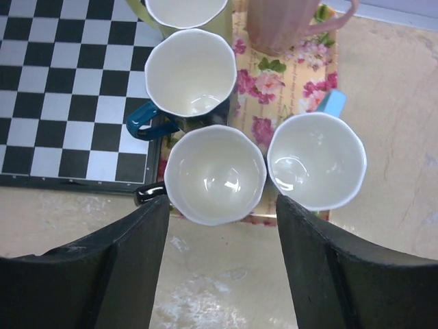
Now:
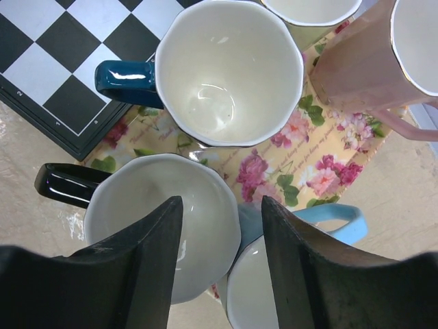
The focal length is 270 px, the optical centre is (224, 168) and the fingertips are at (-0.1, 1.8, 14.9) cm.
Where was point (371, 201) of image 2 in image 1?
[367, 89]
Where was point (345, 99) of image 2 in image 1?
[280, 40]
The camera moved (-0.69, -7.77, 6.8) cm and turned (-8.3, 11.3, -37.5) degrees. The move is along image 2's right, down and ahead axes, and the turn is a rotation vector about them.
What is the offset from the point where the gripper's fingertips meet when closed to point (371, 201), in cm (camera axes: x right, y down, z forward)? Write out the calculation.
Same point in image 1: (367, 89)
Lens distortion: small
Without the rotation = (367, 89) rotated by (8.3, -11.3, 37.5) degrees = (339, 140)
Shift in y = 140 - 201 = -61 px
Pixels from centre = 140 - 168 = -28 px
Depth = (focal length * move down - pixels from centre * move ahead) / shift = (270 * (-7.77) - (-28) * 6.8) / (-61) = (-2097.9 - (-190.4)) / (-61) = -1907.5 / (-61) = 31.3 cm
Right of the camera ≈ 17.2 cm
Down from the camera ≈ 3.9 cm
Offset = (right, down, depth) - fingertips = (17.2, 3.9, 31.3) - (-0.1, 1.8, 14.9) = (17.3, 2.1, 16.4) cm
Between the fingers? no
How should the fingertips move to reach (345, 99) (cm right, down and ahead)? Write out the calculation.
Same point in image 1: (280, 40)
Lens distortion: small
Without the rotation = (280, 40) rotated by (8.3, -11.3, 37.5) degrees = (311, 46)
Shift in y = 46 - 99 = -53 px
Pixels from centre = 46 - 168 = -122 px
Depth = (focal length * move down - pixels from centre * move ahead) / shift = (270 * (-7.77) - (-122) * 6.8) / (-53) = (-2097.9 - (-829.6)) / (-53) = -1268.3 / (-53) = 23.9 cm
Right of the camera ≈ 10.9 cm
Down from the camera ≈ -6.2 cm
Offset = (right, down, depth) - fingertips = (10.9, -6.2, 23.9) - (-0.1, 1.8, 14.9) = (11.0, -8.0, 9.0) cm
Between the fingers? no
